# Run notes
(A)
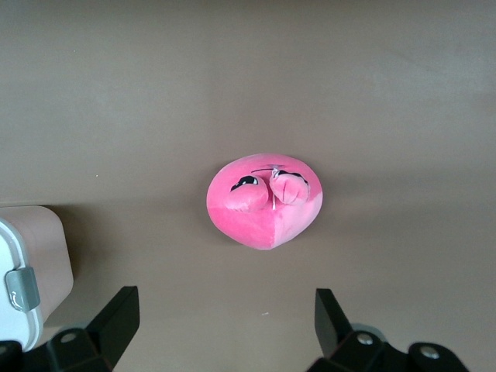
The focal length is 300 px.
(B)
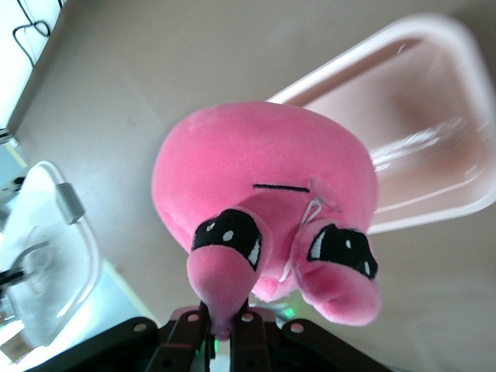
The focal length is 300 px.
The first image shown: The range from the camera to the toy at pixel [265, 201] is 38.2 centimeters.
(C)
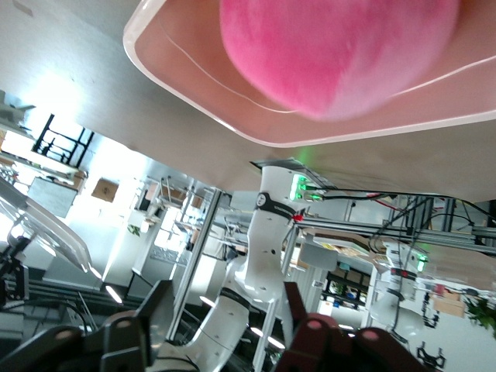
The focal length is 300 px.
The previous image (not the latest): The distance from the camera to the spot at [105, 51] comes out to 70.6 centimeters.
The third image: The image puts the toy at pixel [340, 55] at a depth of 28.4 centimeters.
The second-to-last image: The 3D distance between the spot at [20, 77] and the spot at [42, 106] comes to 9.9 centimeters.
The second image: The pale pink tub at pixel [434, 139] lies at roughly 46.1 centimeters from the camera.
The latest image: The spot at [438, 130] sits 50.4 centimeters from the camera.
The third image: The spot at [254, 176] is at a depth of 116.4 centimeters.
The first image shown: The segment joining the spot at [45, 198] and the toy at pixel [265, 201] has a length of 45.6 centimeters.
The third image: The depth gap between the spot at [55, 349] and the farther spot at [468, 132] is 39.0 centimeters.
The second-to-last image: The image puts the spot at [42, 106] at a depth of 95.5 centimeters.
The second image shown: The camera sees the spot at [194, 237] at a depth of 15.4 centimeters.
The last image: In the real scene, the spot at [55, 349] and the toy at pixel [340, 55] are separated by 29.8 centimeters, point to point.
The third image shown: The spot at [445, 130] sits 49.9 centimeters from the camera.
